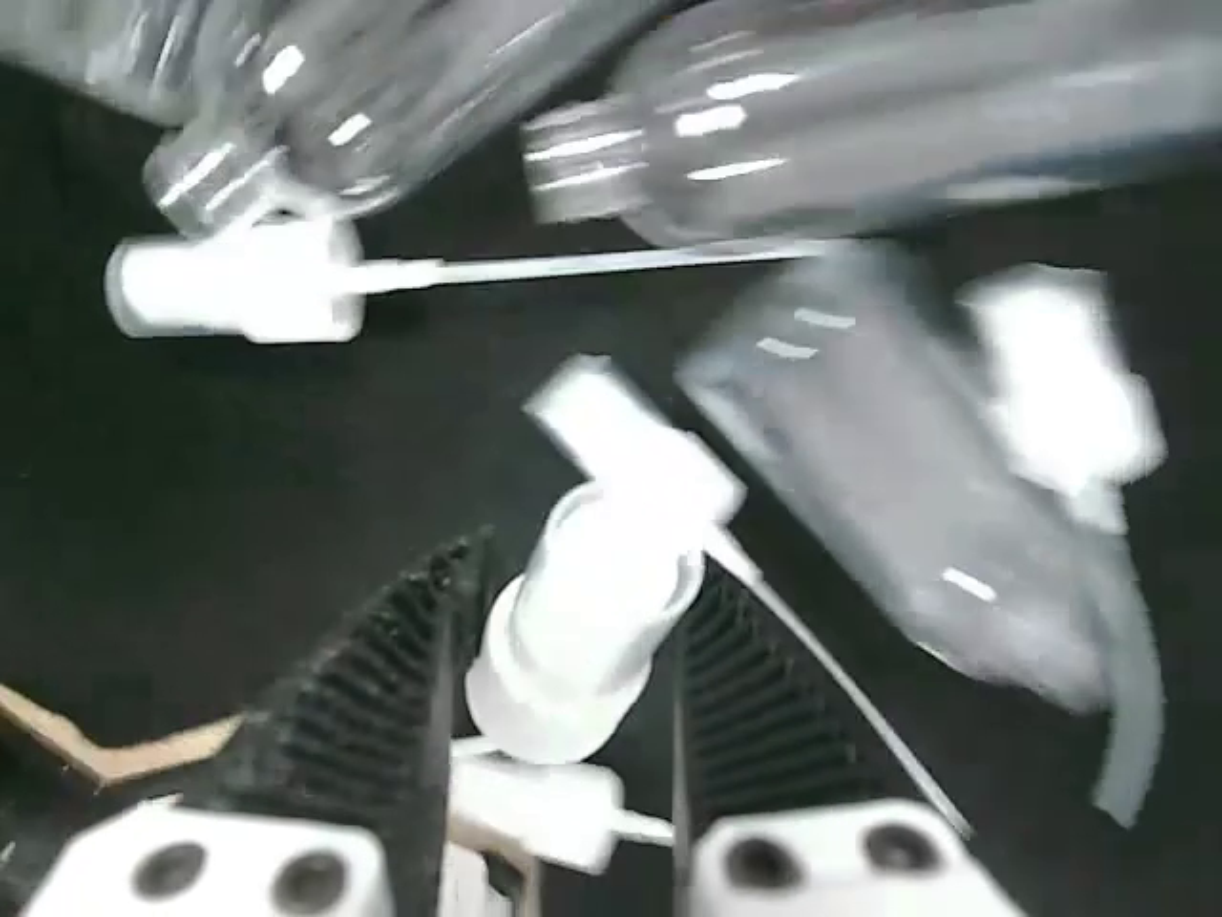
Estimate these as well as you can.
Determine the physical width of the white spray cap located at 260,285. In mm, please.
19 mm

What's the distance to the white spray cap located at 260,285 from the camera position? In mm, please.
166 mm

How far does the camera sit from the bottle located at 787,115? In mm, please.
147 mm

